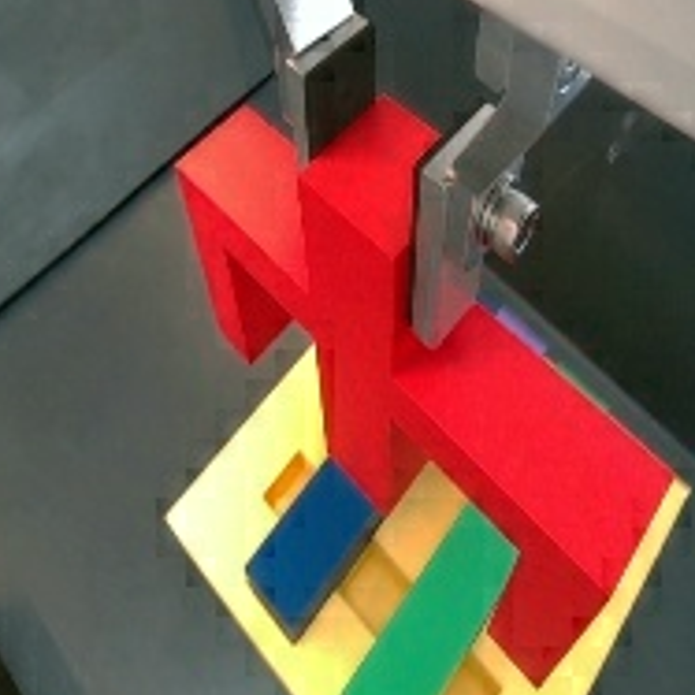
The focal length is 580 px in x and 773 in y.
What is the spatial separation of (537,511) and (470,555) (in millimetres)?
188

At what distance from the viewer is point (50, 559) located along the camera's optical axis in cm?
39.4

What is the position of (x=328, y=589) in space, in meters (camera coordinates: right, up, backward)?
(-0.010, -0.101, -0.318)

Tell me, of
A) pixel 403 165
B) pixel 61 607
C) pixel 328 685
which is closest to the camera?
pixel 403 165

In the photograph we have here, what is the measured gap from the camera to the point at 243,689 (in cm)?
36.0

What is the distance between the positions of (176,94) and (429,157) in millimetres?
481

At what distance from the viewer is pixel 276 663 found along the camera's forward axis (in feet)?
1.036

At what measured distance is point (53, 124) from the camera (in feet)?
1.607

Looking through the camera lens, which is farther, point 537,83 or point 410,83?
point 410,83

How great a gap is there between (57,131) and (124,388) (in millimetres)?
180

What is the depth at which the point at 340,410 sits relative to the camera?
0.620ft

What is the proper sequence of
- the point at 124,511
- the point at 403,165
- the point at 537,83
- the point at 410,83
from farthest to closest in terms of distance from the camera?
the point at 410,83 > the point at 124,511 > the point at 403,165 > the point at 537,83

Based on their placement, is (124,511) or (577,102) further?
(124,511)

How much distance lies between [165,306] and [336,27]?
373mm

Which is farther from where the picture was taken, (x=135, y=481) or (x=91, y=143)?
(x=91, y=143)

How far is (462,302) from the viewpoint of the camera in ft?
0.462

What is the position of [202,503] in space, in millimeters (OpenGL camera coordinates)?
(-89, -72, -353)

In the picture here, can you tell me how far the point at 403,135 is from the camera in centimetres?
14.5

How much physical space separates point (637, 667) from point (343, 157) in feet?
1.132

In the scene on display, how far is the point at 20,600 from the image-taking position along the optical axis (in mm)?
383

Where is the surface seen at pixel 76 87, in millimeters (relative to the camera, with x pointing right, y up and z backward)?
(-230, 165, -497)

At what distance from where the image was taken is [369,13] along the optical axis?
0.457 meters

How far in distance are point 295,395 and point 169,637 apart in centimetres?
14.4
